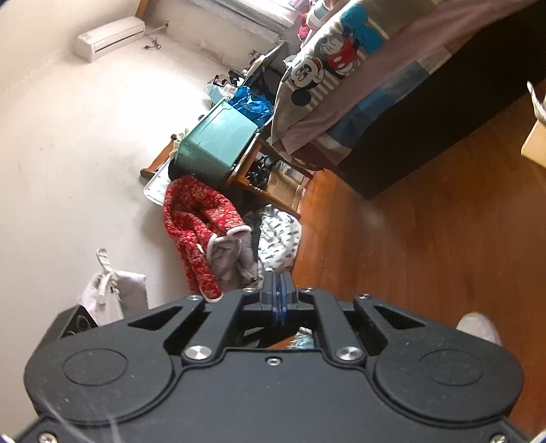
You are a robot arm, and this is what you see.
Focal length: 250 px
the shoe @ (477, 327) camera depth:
12.1 inches
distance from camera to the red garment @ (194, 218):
48.0 inches
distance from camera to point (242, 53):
89.4 inches
